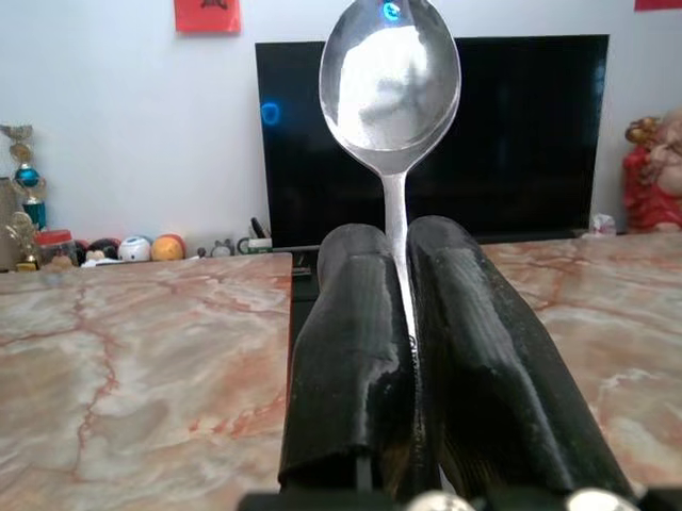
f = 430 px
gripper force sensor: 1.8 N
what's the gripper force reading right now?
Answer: 1.8 N
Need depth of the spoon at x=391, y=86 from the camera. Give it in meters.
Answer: ~0.115 meters.
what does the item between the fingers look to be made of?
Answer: shiny metal
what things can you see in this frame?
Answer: spoon, black gripper fingers, TV, trophy, small balls, red figurine
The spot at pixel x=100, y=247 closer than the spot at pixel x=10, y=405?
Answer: No.
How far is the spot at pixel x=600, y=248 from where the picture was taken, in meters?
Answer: ~0.901 meters.
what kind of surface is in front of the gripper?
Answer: pinkish marble-look tabletop
